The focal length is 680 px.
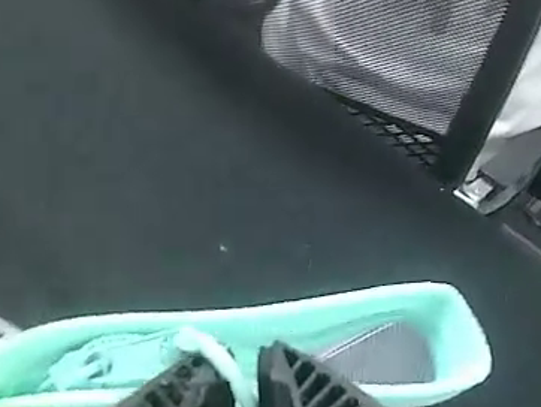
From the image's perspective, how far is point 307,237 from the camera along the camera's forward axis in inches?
18.55

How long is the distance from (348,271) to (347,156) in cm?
12.4

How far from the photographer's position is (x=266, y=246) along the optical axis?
0.46 m

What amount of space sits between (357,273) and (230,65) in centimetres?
23.7

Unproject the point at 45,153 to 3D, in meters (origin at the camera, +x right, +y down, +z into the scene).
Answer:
(-0.153, -0.033, 0.475)

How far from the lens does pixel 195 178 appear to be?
0.49 metres

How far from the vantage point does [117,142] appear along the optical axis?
49.9 cm

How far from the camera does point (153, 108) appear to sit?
535mm

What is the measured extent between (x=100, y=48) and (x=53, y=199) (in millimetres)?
178

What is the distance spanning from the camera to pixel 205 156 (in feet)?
1.67

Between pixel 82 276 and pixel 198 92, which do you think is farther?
pixel 198 92

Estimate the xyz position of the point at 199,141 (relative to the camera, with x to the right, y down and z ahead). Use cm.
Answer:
(-5.3, -4.6, 51.9)

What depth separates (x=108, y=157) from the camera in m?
0.49

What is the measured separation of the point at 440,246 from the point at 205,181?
0.583ft

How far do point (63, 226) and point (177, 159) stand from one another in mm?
102

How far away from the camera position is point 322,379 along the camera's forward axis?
0.12 metres

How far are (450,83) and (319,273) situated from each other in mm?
366

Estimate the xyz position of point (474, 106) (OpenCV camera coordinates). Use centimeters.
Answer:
(21.3, -10.0, 70.9)

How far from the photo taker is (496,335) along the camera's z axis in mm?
445

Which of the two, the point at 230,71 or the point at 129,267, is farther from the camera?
the point at 230,71
